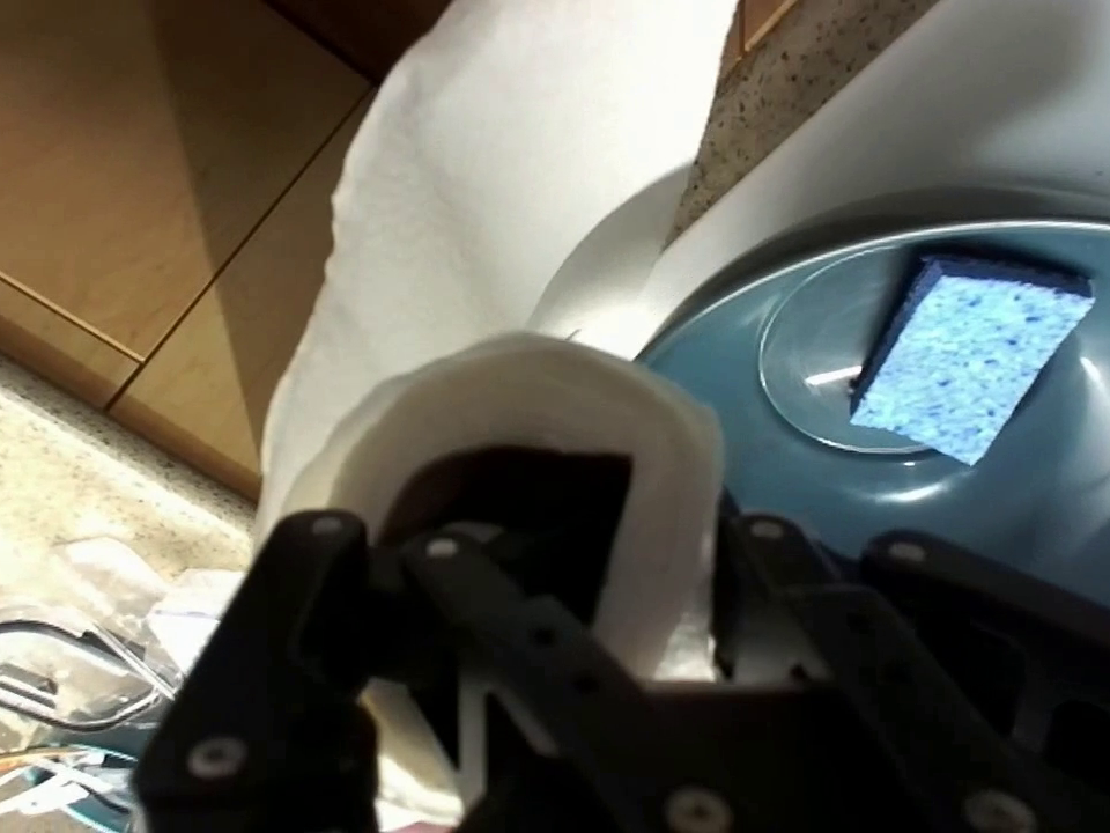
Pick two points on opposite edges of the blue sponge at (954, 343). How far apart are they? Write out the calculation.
True span ~ 7.0 cm
Edges: (898, 313), (1030, 384)
Apparent span = sqrt((1030 - 898)**2 + (384 - 313)**2) = 150 px
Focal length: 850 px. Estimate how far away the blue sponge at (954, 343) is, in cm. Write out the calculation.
Depth = focal length * true span / apparent span = 850 * 7.0 / 150 = 39.7 cm
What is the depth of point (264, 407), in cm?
79.1
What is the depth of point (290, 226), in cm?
94.6
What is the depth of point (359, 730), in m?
0.101
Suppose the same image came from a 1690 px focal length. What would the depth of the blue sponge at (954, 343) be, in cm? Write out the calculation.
Depth = focal length * true span / apparent span = 1690 * 7.0 / 150 = 78.9 cm
